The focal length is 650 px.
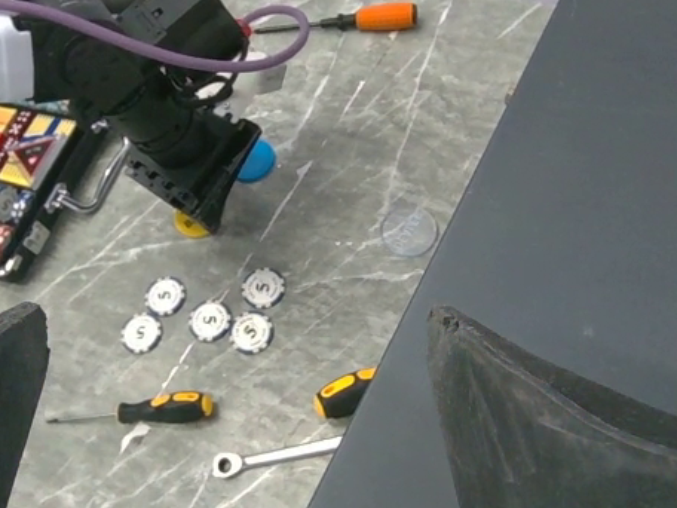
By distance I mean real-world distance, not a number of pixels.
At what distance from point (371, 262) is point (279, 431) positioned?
16.9 cm

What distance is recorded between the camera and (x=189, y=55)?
0.441 m

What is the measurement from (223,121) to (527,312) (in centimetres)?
37.5

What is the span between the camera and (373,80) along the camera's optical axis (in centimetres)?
68.6

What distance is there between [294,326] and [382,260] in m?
0.098

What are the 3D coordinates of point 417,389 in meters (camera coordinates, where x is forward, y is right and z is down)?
(0.217, 0.025, 0.044)

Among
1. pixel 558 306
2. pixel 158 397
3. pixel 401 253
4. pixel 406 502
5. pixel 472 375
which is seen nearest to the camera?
pixel 472 375

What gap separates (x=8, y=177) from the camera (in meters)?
0.659

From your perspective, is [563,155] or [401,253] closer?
[563,155]

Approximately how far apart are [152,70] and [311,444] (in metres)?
0.313

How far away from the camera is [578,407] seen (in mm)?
90

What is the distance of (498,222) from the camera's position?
0.790 feet

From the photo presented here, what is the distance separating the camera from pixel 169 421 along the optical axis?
53.3 centimetres

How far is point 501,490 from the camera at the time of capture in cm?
10.7

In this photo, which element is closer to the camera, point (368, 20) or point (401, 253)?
point (401, 253)

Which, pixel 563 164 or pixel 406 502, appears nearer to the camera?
pixel 406 502

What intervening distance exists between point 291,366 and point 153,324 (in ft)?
0.456

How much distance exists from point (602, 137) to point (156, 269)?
1.520 feet

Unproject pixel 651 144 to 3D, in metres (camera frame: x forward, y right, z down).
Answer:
(0.246, 0.111, -0.040)

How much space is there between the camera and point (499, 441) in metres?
0.108

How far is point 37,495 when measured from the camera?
53.1cm

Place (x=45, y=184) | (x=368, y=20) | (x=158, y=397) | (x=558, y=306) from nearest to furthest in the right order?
(x=558, y=306) → (x=158, y=397) → (x=45, y=184) → (x=368, y=20)

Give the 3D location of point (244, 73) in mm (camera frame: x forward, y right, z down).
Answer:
(535, -80, -152)
